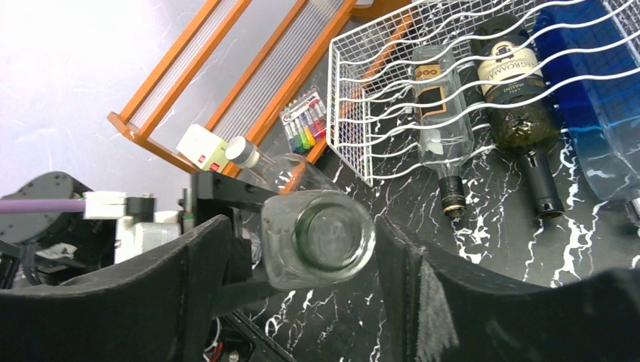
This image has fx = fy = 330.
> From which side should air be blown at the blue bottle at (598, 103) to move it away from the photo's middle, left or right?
Left.
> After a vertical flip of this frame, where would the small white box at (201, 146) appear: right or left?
Left.
